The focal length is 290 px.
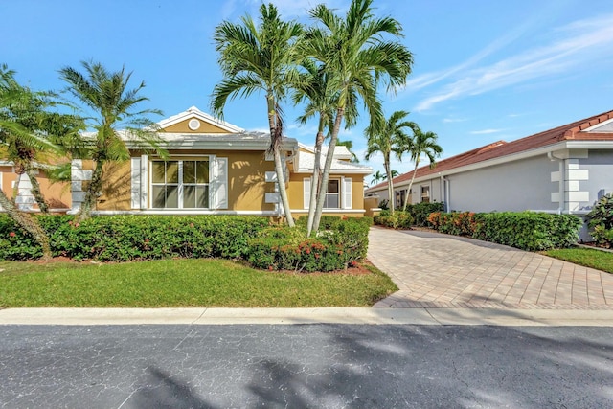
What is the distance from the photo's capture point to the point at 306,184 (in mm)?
16891

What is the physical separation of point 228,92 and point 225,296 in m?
5.49

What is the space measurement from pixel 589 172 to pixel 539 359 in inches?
387

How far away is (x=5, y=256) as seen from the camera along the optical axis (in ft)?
25.2

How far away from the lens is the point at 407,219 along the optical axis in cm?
1798

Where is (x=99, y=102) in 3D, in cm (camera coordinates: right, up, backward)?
(-564, 276, -784)

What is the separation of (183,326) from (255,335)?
112cm

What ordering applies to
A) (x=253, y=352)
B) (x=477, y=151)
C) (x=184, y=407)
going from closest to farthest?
1. (x=184, y=407)
2. (x=253, y=352)
3. (x=477, y=151)

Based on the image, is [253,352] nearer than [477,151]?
Yes

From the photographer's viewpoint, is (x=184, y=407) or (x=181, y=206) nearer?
(x=184, y=407)

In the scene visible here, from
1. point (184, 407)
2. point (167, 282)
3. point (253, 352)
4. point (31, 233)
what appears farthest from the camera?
point (31, 233)

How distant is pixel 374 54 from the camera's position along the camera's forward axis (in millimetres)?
7027

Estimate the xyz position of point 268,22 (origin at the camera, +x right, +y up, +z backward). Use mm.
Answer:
(-926, 4455, -7055)

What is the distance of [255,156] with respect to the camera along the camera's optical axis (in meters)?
9.74

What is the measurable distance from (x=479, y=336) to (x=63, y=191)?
13.1 metres

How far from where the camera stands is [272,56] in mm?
7160

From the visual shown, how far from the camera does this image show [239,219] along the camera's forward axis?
804 cm

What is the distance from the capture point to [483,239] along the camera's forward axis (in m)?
12.1

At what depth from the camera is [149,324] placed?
4141 millimetres

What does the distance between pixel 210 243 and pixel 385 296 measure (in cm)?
476

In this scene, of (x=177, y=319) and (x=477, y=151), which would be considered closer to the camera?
(x=177, y=319)

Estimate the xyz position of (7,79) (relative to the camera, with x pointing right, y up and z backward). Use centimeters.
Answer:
(-784, 329, -755)

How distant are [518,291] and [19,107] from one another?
40.8ft
